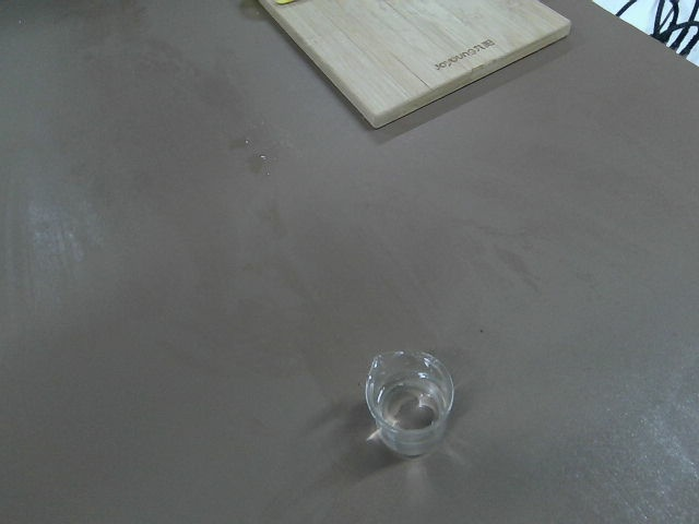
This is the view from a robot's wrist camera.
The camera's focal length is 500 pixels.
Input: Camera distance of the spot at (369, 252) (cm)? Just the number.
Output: 41.0
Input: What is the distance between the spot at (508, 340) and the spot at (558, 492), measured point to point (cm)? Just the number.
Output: 10.1
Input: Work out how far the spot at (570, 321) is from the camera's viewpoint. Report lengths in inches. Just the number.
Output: 14.2
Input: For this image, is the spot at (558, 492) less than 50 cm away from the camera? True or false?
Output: true
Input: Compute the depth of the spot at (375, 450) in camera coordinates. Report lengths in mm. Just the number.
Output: 326
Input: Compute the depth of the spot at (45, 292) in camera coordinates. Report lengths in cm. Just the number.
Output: 42.1
